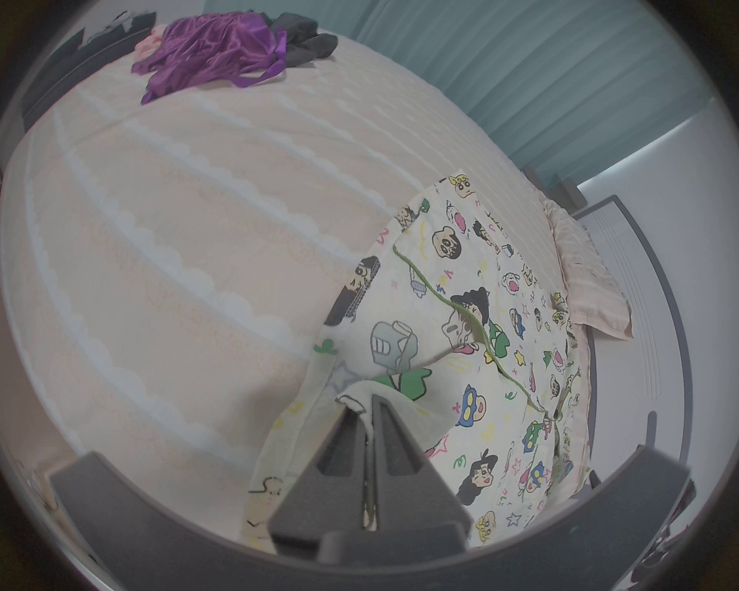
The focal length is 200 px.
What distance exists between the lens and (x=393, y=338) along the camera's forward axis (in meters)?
0.146

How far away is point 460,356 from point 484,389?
0.058 m

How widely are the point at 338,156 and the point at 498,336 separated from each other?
0.883 feet

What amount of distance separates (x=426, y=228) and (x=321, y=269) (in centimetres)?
11.5

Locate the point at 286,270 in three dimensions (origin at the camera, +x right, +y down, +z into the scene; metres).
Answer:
(-0.055, -0.017, 0.129)

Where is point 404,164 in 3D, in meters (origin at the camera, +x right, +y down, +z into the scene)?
(0.048, -0.174, 0.234)

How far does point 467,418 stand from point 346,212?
21.9 centimetres

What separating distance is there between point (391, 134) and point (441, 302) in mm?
265

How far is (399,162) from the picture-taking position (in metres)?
0.230

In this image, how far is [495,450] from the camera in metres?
0.156

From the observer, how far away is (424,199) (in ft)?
0.719

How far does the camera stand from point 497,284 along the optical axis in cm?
24.0

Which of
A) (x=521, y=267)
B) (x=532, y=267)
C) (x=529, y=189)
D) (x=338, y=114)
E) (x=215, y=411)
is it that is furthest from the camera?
(x=529, y=189)

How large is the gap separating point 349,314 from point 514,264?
12.13 inches

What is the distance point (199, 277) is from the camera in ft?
0.333

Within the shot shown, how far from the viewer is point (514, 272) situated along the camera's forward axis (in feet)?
0.921

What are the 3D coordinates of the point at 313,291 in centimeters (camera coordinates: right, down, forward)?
(-3.8, -0.3, 13.4)

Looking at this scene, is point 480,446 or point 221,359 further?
point 480,446

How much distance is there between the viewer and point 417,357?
14.9 cm

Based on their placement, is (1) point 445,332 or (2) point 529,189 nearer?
(1) point 445,332

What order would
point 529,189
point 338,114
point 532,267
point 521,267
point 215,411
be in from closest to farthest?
point 215,411, point 338,114, point 521,267, point 532,267, point 529,189

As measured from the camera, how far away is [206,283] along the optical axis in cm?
10.3

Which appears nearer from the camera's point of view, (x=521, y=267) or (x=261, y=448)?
(x=261, y=448)
